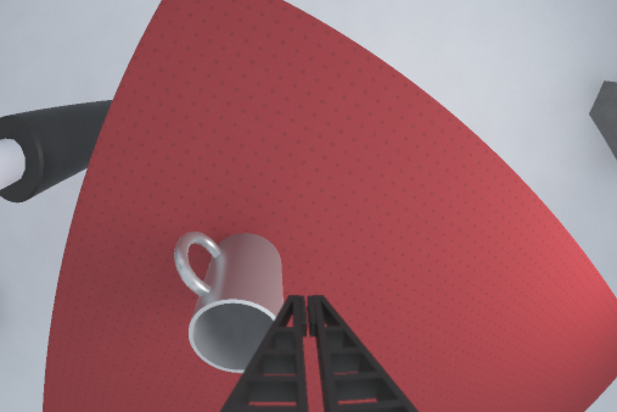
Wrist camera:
### Is the mug seen at (231, 282) on the gripper's line, within 4.5 cm?
no

### In gripper coordinates, how is the point at (150, 384) offset from the fingertips (cm)? A rough figure will do.
Estimate: 18 cm left, 26 cm down and 18 cm forward.

### Find how much the point at (248, 156) is above or below the end effector axis, per the wrist camera. [cm] A rough figure will do.
Move 3 cm up.

### Estimate depth: the mug seen at (231, 282). [cm] A rough figure will do.
24 cm, roughly.

### How much left-right adjustment before the fingers are lined up with the point at (248, 156) (cm)? A rough figure will do.
From here, 4 cm left.

### What's the remaining forward stroke to the point at (285, 243) (cm)? A rough figure will do.
Around 18 cm to go.

